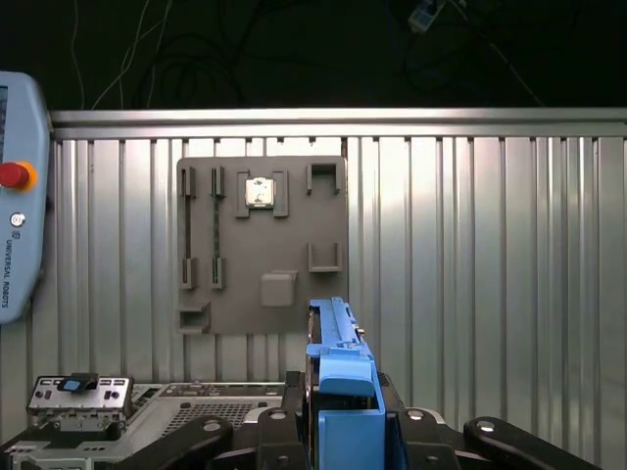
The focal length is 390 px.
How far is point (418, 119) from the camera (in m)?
0.483
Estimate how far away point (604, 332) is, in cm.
48.5
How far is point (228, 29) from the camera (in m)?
1.293
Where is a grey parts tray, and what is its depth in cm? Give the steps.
Position in the image: (265, 220)
Opposite edges: (262, 158), (262, 333)
Apparent span = 333 − 158 = 175 px
Physical span ≈ 21.4 cm
Depth = focal length × physical span / apparent span = 390 × 21.4 / 175 = 47.7 cm
